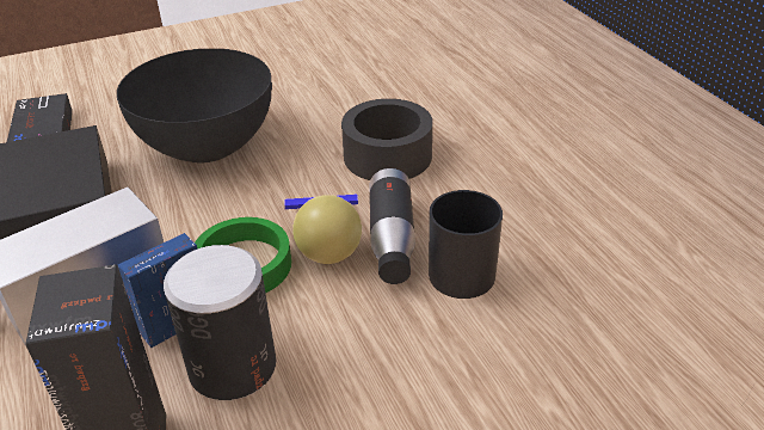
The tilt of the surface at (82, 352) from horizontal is 90 deg.
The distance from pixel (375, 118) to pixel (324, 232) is 24cm.
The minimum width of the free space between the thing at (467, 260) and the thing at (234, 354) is 16cm.
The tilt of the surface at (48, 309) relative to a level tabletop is 0 deg.
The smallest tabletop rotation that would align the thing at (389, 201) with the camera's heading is 0 deg.
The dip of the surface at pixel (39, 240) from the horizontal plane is 0 deg.
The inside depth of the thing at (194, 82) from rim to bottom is 8cm.
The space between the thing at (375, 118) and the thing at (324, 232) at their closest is 10cm.
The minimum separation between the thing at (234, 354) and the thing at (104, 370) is 3cm.
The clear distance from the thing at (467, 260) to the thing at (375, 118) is 13cm.
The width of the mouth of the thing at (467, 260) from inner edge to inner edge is 6cm.
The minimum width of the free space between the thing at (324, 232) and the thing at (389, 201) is 1cm.
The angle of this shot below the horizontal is 39 deg.
